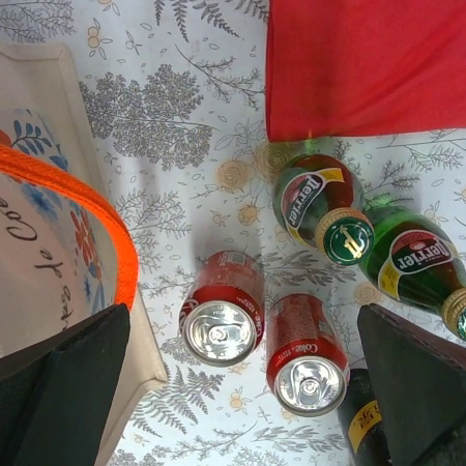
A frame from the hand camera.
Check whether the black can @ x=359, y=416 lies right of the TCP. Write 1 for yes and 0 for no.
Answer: 1
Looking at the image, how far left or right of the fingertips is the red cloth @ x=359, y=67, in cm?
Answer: 9.5 cm right
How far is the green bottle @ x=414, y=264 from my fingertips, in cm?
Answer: ~15.6 cm
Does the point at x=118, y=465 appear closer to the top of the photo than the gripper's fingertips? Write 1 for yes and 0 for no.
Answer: 0
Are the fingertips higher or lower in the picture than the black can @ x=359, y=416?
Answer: higher
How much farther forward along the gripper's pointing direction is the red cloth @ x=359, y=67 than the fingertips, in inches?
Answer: ~9.8 in
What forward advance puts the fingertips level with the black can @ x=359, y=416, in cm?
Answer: ~3.6 cm
